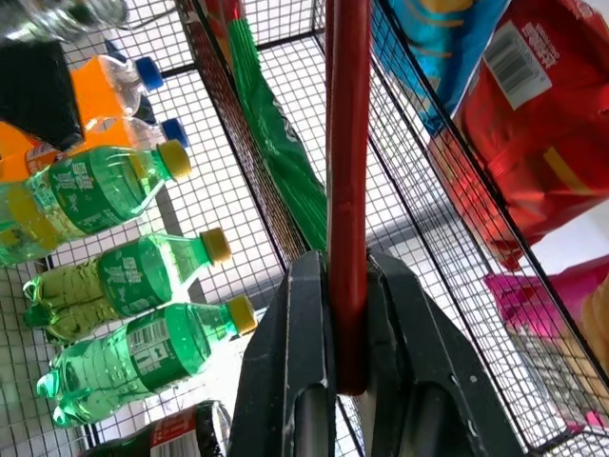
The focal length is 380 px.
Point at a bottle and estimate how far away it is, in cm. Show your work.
Pixel: (98, 375)
Endpoints: (54, 398), (250, 304)
Span in pixels = √((250 − 54)² + (398 − 304)²) = 217 px
Real span ≈ 15.3 cm
Distance from the camera = focal length × real span ÷ span in pixels = 380 × 15.3 ÷ 217 = 26.8 cm
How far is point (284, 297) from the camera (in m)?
0.076
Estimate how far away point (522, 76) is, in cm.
21.8
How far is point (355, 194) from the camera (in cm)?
6.8
